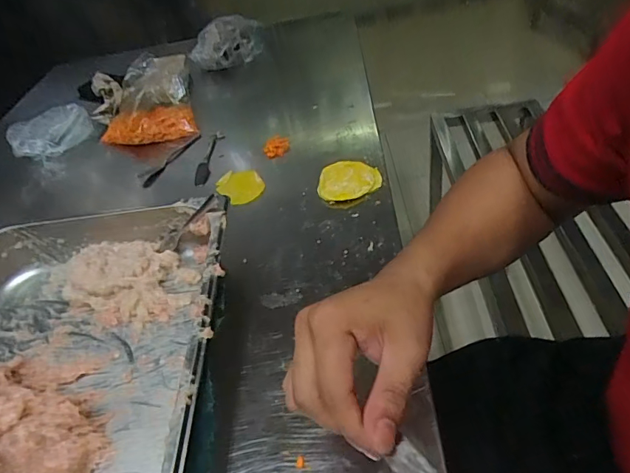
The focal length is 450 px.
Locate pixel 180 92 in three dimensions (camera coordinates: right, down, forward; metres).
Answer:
(-0.249, -0.266, 0.832)

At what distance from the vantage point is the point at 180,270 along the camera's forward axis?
1.716ft

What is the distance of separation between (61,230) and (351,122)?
5.998 feet

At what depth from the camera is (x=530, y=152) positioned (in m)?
0.395

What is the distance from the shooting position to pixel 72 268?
1.708ft

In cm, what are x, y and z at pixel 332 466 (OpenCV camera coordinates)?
(1.4, 18.4, 35.9)

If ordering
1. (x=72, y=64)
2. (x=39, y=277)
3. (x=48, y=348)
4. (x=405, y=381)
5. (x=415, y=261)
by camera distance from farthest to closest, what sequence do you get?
(x=72, y=64) > (x=39, y=277) > (x=48, y=348) > (x=415, y=261) > (x=405, y=381)

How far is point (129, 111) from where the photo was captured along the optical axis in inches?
31.31

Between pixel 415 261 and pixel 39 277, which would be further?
pixel 39 277

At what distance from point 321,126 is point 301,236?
152.5cm

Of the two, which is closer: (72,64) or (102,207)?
(102,207)

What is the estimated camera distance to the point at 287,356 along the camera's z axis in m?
0.440

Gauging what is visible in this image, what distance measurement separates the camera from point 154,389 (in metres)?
0.427

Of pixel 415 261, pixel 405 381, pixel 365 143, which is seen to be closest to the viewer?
pixel 405 381

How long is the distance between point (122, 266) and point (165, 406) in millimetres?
177

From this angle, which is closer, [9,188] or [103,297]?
[103,297]

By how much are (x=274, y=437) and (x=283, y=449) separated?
0.013 m

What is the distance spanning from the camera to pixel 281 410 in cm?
40.0

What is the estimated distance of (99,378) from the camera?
1.453 ft

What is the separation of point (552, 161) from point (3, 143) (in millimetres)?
821

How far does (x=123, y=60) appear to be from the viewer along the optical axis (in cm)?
119.3

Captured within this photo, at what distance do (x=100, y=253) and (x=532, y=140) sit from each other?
1.529 feet

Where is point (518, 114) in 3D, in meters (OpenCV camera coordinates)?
(0.508, -0.305, 1.124)
